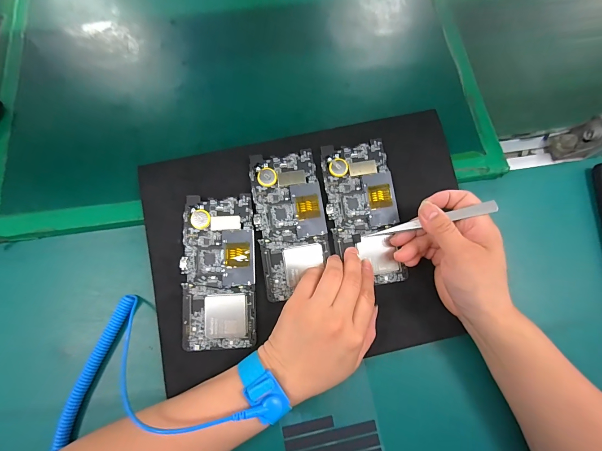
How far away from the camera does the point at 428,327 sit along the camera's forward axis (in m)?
0.298

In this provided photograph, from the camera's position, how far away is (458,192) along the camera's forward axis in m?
0.275

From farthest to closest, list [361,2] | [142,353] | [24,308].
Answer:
[361,2] > [24,308] > [142,353]

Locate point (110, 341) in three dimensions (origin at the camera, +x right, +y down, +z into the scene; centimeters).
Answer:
(-19.4, 11.8, 29.7)

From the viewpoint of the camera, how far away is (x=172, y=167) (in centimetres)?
31.2

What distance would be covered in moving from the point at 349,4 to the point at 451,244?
2.215 ft

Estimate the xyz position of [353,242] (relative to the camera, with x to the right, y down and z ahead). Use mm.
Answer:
(57, 19, 312)

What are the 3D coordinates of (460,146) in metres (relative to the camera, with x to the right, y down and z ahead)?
(0.206, -0.102, 0.377)

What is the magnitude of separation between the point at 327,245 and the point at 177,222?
0.160 metres

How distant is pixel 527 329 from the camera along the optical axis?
0.247 meters

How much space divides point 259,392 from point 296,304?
74 mm

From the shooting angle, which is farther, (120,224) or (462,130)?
(462,130)

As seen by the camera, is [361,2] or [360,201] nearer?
[360,201]

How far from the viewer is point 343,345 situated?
0.242m

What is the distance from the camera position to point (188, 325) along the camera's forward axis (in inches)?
11.36

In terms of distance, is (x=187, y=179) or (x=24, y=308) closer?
(x=187, y=179)

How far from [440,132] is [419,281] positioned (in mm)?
170

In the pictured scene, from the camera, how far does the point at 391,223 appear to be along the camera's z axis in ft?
1.021

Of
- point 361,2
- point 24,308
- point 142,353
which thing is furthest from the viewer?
point 361,2

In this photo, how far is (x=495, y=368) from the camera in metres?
0.267

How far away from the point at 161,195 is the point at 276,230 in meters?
0.127

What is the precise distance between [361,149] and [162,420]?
1.014ft

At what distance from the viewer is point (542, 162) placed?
35.9 centimetres
